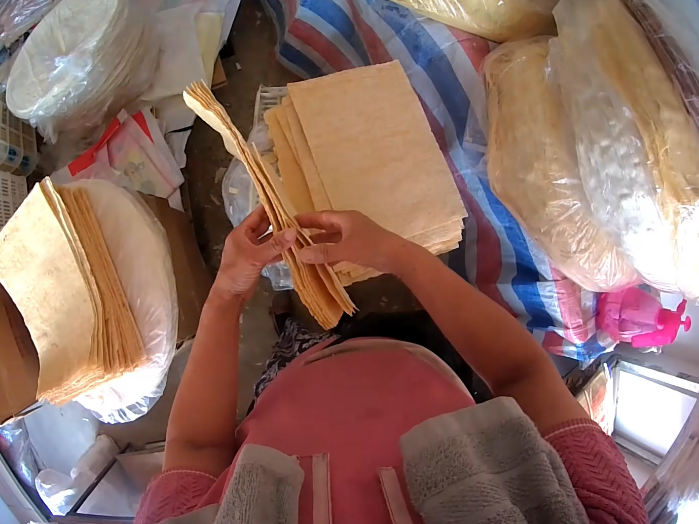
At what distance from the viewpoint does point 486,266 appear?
0.905 metres

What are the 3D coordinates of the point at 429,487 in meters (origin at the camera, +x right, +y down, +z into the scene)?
(0.051, 0.129, 0.143)

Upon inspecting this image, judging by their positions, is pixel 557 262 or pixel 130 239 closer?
pixel 130 239

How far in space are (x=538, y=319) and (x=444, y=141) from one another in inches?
22.00

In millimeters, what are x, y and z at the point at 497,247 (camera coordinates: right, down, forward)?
(435, -46, 847)

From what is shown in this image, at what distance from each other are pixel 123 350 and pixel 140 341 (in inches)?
1.98

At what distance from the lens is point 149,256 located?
0.534m

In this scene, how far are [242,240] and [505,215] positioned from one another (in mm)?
637

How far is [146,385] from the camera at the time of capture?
0.586 meters

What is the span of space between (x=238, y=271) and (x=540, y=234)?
58.4cm

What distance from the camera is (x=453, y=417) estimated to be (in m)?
0.189

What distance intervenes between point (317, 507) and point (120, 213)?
2.166 ft

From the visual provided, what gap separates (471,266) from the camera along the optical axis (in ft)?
3.083

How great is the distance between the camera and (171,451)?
0.848 ft

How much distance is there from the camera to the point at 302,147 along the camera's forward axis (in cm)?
64.9

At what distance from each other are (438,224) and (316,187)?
0.278 meters

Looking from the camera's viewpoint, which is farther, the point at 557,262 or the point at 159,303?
the point at 557,262

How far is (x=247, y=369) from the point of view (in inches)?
54.77

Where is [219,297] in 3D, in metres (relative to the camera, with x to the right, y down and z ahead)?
(-0.154, 0.041, 0.347)

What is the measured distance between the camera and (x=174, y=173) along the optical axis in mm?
977
